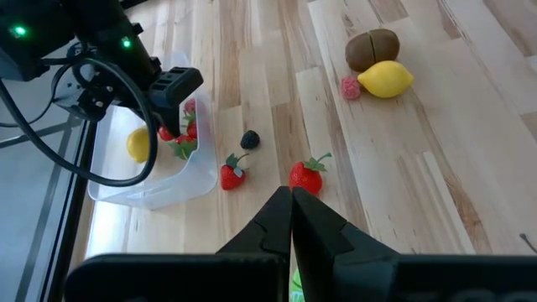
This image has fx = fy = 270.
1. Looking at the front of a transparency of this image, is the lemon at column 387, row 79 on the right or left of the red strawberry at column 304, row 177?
right
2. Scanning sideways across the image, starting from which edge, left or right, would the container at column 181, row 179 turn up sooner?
left
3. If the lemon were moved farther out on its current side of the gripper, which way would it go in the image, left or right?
right
